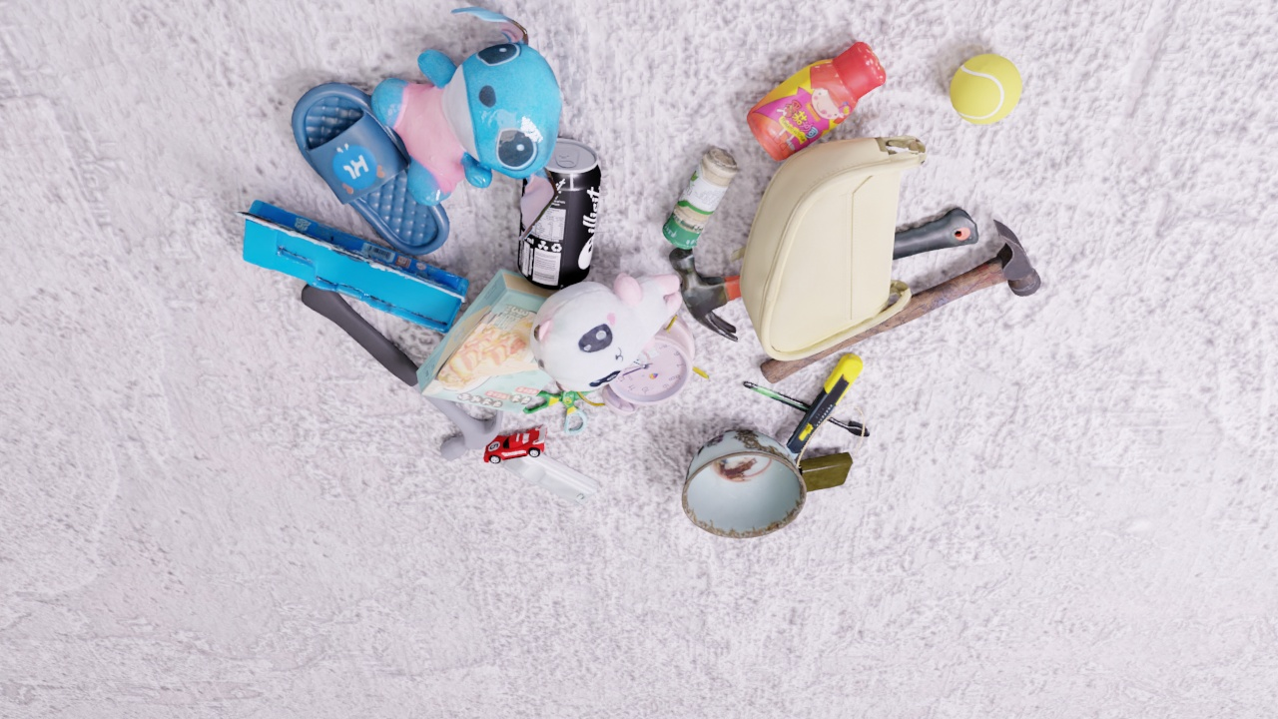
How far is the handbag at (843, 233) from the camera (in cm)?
96.2
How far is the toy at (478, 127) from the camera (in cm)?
89.1
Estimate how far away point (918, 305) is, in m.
1.050
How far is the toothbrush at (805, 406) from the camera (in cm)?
118.8
